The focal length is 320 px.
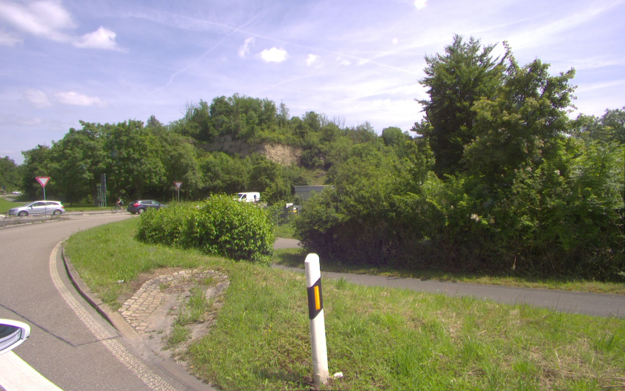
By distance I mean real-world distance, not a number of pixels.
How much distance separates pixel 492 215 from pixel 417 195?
9.45 ft

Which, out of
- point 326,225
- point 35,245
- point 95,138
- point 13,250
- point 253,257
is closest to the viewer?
point 253,257

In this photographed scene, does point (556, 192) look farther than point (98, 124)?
No

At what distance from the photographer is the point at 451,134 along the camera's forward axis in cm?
2263

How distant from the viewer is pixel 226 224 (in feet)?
26.3

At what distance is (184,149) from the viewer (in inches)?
2136

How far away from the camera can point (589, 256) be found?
9135mm

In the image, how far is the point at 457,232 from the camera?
1118cm

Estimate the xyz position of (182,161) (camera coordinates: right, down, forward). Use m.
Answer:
(-21.95, -6.40, 53.66)

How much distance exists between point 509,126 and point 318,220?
325 inches

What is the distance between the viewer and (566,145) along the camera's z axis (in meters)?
11.0

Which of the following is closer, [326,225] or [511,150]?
[511,150]

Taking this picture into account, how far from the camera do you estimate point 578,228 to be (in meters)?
9.34

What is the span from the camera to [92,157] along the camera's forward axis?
152ft

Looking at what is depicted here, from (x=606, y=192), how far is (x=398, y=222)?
252 inches

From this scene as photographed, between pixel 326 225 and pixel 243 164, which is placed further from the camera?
pixel 243 164

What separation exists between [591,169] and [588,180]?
12.2 inches

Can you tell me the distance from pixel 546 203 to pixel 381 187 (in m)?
5.44

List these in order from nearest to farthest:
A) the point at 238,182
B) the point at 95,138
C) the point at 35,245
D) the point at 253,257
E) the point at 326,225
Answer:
the point at 253,257 < the point at 35,245 < the point at 326,225 < the point at 95,138 < the point at 238,182

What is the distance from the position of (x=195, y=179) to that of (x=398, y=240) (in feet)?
165

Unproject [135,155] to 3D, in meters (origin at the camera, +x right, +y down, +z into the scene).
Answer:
(-26.32, -6.52, 47.54)

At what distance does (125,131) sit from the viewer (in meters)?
49.4

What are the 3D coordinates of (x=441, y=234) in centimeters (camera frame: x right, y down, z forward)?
(466, 114, 1158)
